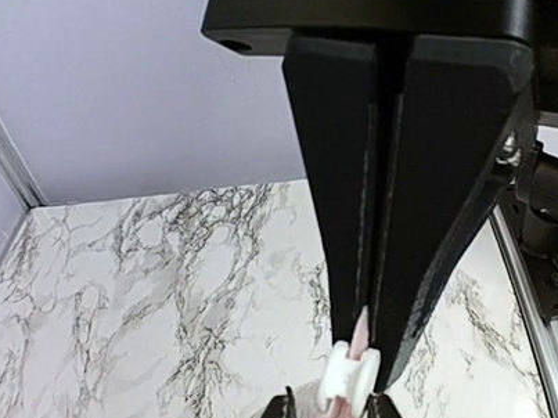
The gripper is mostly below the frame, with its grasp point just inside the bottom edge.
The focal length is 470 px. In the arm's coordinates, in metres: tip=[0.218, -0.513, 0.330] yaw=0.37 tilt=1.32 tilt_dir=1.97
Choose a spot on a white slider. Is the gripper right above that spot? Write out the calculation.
White slider: pixel (351, 379)
Spot straight below the gripper: (331, 414)
Error right in the picture ~ 0.006 m
Error up in the picture ~ 0.003 m
Picture right, in the arm's axes = (cos(yaw), sin(yaw)) = (cos(0.37), sin(0.37)) = (0.932, 0.362)
Picture up, in the arm's axes = (-sin(yaw), cos(yaw)) = (-0.362, 0.932)
Move = error right * picture right + error up * picture up = 0.006 * (0.932, 0.362) + 0.003 * (-0.362, 0.932) = (0.005, 0.005) m
Goal = tip + move = (0.218, -0.513) + (0.005, 0.005) = (0.223, -0.508) m
Distance to move = sqrt(0.005**2 + 0.005**2) = 0.007 m
Lined up (within 0.02 m)? 0.007 < 0.02, so yes
